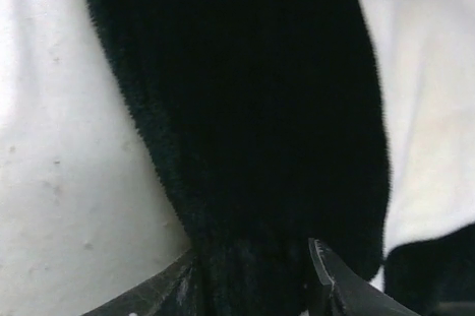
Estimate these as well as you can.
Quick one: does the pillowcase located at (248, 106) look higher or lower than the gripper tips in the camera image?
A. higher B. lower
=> A
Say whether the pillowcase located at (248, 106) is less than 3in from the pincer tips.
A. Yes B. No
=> A
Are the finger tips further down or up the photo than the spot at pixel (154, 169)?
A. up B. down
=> B
